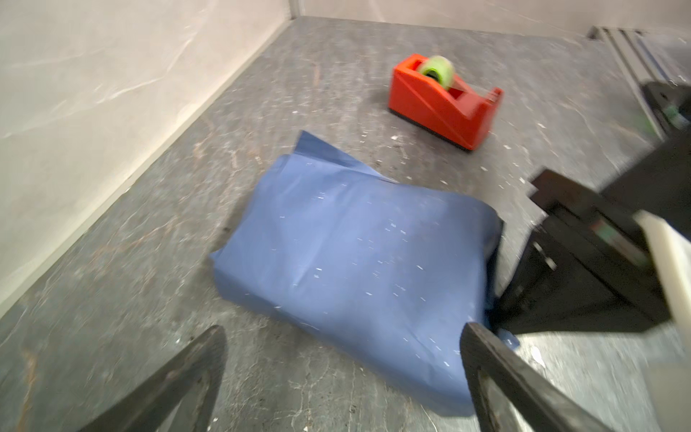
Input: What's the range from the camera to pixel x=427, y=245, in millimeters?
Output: 185
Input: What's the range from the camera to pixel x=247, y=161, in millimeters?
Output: 362
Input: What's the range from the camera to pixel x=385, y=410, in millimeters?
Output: 195
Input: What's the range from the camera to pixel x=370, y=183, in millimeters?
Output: 223
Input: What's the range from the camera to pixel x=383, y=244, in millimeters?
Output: 189
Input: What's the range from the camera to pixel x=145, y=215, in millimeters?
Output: 316
